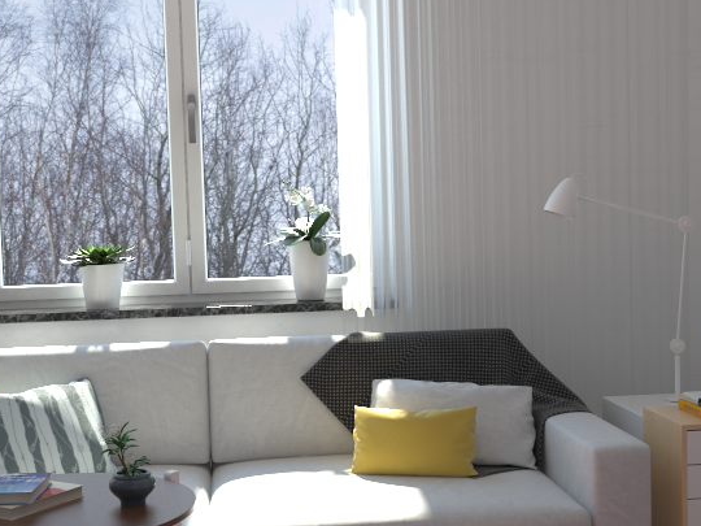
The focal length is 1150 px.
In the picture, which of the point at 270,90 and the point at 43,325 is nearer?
the point at 43,325

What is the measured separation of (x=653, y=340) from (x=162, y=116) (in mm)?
2005

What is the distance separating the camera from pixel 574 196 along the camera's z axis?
3.72 m

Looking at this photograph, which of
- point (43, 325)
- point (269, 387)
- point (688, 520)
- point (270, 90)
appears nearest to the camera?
point (688, 520)

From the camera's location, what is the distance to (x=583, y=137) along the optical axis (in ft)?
13.7

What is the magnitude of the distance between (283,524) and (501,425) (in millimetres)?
843

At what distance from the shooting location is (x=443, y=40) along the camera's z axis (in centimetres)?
409

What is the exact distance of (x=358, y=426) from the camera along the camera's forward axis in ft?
11.5

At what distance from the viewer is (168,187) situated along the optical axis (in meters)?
4.35

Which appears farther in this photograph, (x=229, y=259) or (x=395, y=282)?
(x=229, y=259)

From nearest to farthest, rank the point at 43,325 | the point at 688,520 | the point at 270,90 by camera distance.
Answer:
the point at 688,520 → the point at 43,325 → the point at 270,90

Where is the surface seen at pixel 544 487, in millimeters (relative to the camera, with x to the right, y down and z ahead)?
(559, 648, 3307)

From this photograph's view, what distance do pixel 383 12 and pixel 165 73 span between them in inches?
34.2

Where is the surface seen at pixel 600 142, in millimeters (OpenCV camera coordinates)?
(906, -437, 4201)

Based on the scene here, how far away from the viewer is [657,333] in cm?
422

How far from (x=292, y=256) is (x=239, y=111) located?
605 millimetres

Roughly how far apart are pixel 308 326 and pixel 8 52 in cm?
150

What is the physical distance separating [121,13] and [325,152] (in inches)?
36.1

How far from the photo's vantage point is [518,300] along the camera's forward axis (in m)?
4.18

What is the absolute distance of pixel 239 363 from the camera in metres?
3.80

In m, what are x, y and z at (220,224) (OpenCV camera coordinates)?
(-0.50, -0.15, 4.38)

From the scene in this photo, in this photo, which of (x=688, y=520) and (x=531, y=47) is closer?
(x=688, y=520)

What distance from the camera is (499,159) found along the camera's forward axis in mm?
4160
